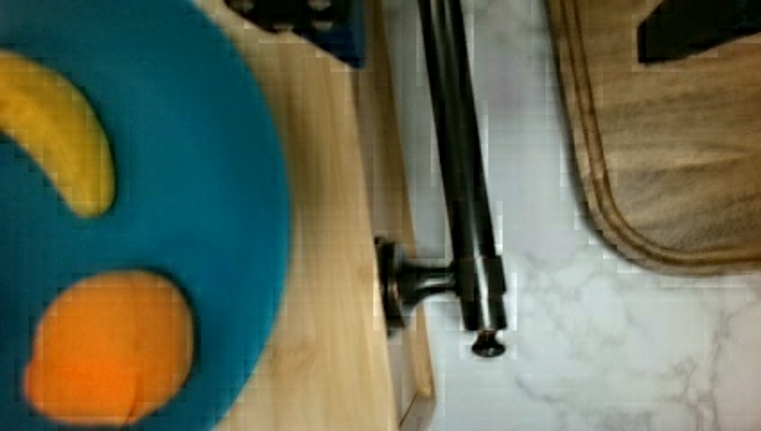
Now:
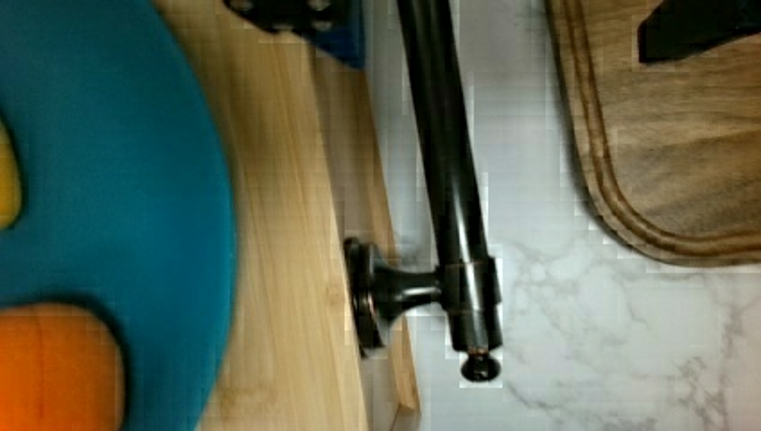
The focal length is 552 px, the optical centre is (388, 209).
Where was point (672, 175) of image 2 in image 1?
[663, 194]
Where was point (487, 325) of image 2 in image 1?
[495, 311]
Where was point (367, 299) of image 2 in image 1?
[392, 286]
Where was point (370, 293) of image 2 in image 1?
[395, 282]
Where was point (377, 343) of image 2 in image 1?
[400, 324]
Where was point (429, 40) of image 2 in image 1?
[450, 73]
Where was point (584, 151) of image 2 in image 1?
[585, 174]
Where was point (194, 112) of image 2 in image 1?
[263, 123]
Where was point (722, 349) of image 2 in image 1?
[711, 354]
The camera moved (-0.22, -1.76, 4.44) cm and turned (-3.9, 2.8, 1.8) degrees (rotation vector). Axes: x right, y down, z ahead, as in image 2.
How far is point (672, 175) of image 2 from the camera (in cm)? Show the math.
Same point in image 1: (663, 194)
Lens distortion: small
Corrected for the turn = (663, 194) rotated by (3.9, -2.8, -1.8) degrees = (630, 149)
Shift in x = 630 − 672 = -42 px
Pixels from centre = 630 − 388 = 242 px
Depth = (focal length × move right − pixels from centre × move ahead) / shift = (552 × (-0.22) − 242 × 4.44) / (-42) = (-121.44 − 1074.48) / (-42) = -1195.92 / (-42) = 28.5 cm
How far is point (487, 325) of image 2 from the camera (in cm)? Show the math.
Same point in image 1: (495, 311)
Lens distortion: small
Corrected for the turn = (495, 311) rotated by (3.9, -2.8, -1.8) degrees = (469, 269)
Shift in y = 269 − 325 = -56 px
Pixels from centre = 269 − 209 = 60 px
Depth = (focal length × move down − pixels from centre × move ahead) / shift = (552 × (-1.76) − 60 × 4.44) / (-56) = (-971.52 − 266.4) / (-56) = -1237.92 / (-56) = 22.1 cm
